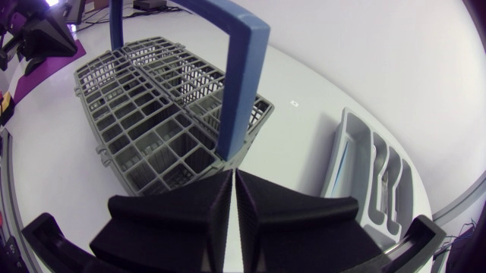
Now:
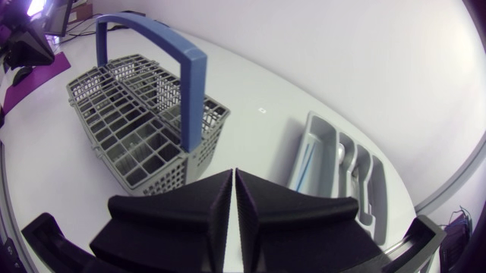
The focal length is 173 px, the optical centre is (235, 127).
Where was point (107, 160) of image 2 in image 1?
[115, 168]
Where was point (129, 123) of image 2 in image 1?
[146, 118]
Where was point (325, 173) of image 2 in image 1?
[358, 177]
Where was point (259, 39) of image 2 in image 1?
[289, 28]
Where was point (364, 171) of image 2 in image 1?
[393, 176]
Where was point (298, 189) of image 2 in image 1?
[331, 194]
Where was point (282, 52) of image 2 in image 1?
[313, 43]
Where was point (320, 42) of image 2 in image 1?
[352, 34]
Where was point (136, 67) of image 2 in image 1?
[157, 51]
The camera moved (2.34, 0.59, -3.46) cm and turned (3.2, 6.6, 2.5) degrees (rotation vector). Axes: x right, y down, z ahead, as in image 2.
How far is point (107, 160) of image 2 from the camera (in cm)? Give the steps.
In image 1: (115, 168)
Lens distortion: too large to triangulate
Estimated depth ~ 11.1 cm
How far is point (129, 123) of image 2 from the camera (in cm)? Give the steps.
In image 1: (146, 118)
Lens distortion: too large to triangulate
Estimated depth ~ 14.3 cm
